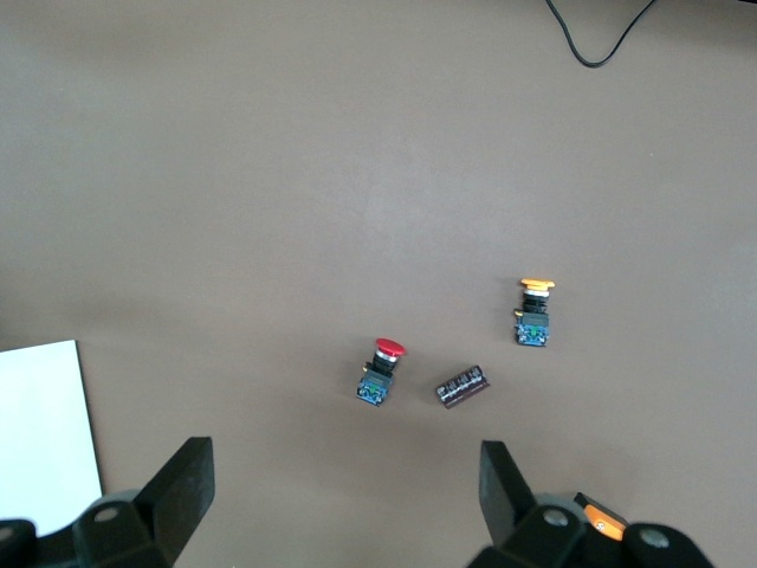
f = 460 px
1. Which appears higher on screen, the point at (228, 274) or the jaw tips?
the point at (228, 274)
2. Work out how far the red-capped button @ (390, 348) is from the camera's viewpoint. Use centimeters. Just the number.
56.5
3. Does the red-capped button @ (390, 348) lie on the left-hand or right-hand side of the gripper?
right
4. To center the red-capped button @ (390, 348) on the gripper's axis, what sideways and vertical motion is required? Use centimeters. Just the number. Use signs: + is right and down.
2.6, 6.4
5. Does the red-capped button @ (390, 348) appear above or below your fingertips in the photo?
above
